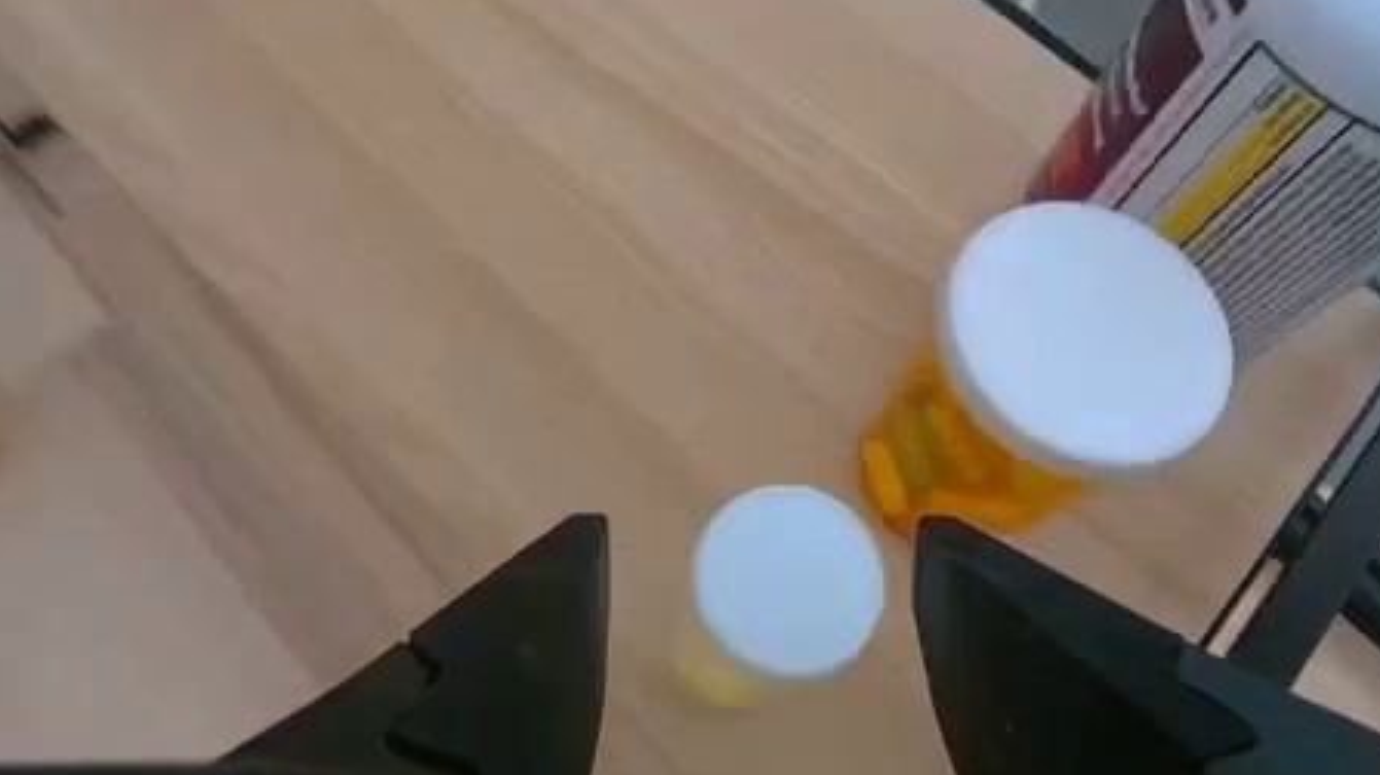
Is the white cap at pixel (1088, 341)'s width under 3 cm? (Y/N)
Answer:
N
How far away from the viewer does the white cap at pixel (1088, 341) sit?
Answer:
around 15.2 cm
